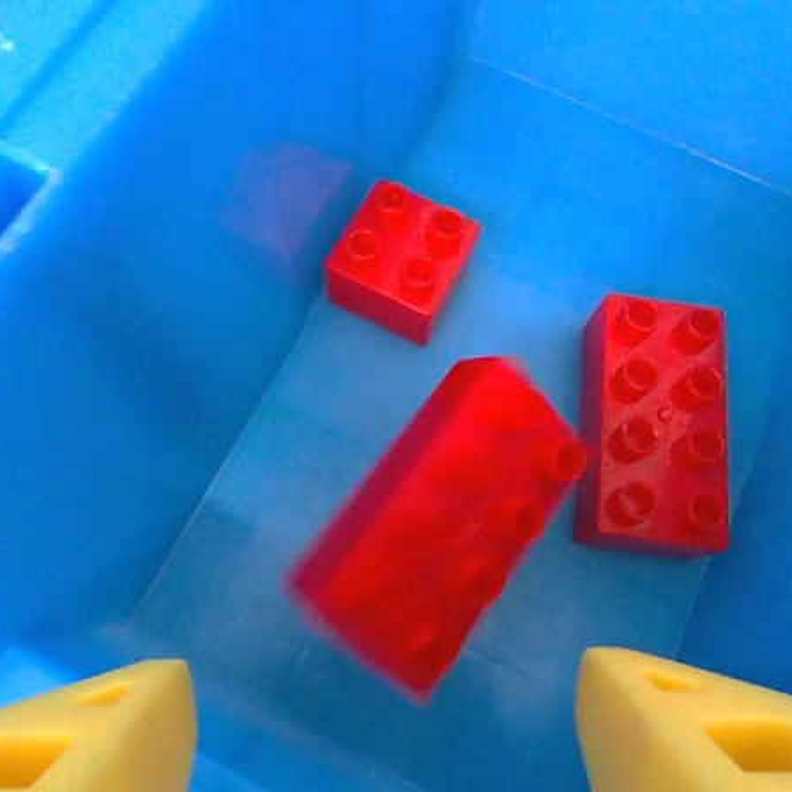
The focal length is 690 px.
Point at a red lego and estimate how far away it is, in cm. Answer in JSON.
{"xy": [403, 248], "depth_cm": 18.3}
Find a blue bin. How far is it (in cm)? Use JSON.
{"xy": [98, 405], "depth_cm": 11.3}
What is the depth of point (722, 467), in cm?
16.8
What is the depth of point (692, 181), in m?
0.213
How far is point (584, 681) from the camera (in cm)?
9.0
